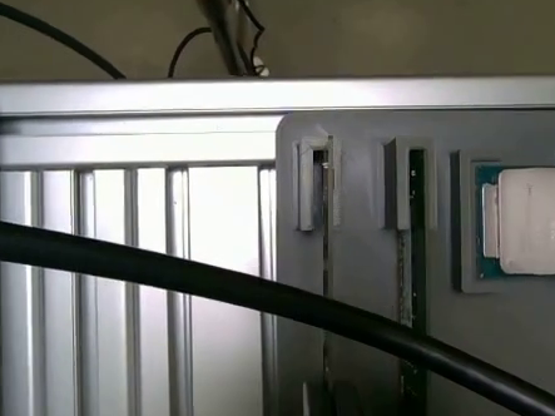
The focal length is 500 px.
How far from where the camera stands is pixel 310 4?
1097 mm

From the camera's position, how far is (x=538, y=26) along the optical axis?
1.095 m

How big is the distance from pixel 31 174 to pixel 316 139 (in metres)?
0.124

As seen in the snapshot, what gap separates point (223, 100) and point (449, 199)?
0.341 feet

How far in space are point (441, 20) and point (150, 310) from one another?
108.5 cm

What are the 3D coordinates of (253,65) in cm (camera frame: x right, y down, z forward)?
(-3.1, -18.8, 65.3)

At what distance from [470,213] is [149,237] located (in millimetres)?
134

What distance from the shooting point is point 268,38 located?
109.1cm

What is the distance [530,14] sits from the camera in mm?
1097

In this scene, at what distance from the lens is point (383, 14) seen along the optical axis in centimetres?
109.7

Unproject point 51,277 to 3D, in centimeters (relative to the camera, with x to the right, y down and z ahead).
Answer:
(-9.7, 3.0, 21.4)

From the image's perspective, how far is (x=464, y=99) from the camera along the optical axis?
211 mm

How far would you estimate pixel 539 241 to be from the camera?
7.44 inches

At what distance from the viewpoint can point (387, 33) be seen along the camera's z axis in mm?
1095

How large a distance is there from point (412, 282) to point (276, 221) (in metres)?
0.059

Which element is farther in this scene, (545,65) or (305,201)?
(545,65)

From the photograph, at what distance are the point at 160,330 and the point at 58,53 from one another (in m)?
1.053

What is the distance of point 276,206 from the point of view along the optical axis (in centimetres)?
20.0

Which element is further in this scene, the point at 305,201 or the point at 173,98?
the point at 173,98

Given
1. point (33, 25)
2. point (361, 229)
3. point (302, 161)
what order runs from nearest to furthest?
1. point (302, 161)
2. point (361, 229)
3. point (33, 25)

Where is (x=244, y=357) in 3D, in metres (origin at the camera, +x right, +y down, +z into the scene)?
(-0.014, 0.064, 0.211)

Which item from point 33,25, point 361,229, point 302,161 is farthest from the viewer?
point 33,25

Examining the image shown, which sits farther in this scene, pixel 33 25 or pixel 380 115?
pixel 33 25
